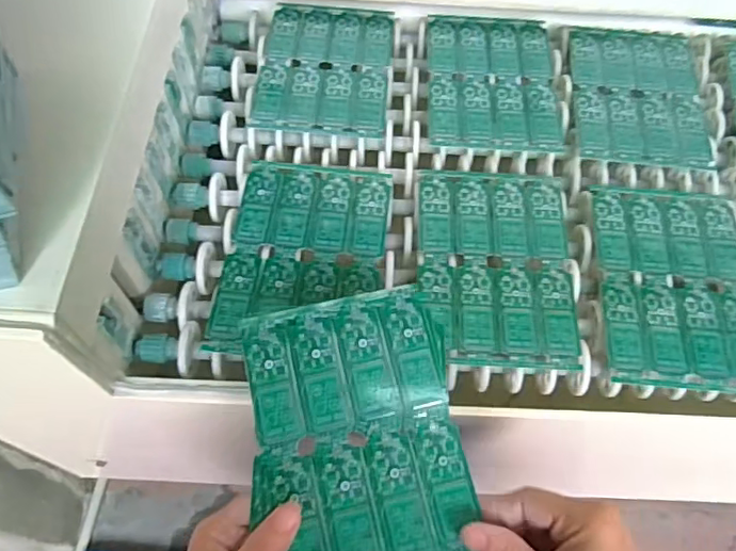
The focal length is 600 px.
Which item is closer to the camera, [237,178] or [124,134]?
[124,134]

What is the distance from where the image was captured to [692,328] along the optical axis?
0.439 meters

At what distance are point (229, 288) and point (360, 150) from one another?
177 mm

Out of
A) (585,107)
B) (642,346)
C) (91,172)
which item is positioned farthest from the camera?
(585,107)

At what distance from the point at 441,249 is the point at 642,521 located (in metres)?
1.229

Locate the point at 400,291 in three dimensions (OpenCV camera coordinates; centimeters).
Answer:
(2.2, 1.1, 39.5)

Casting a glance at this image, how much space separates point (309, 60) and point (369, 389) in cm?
34.9

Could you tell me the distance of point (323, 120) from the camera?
0.538 metres

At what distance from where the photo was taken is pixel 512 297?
17.62 inches

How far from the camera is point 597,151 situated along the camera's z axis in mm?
529

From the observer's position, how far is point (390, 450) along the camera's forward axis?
1.169ft

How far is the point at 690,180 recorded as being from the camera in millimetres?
529

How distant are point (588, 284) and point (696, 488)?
60.0 cm

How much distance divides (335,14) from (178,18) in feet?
0.538

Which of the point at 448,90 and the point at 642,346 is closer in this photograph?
the point at 642,346

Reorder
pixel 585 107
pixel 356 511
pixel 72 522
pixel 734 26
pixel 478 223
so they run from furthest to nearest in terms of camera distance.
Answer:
pixel 72 522, pixel 734 26, pixel 585 107, pixel 478 223, pixel 356 511

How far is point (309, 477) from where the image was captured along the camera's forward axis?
0.349 m

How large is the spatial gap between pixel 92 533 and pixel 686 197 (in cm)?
132.0

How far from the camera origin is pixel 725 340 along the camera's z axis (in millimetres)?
434

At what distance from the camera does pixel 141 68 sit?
0.448m

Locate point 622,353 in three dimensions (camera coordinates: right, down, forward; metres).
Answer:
(0.186, 0.057, 0.428)

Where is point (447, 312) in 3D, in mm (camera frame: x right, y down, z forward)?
(59, 28, 437)

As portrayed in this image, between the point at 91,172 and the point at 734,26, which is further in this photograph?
the point at 734,26
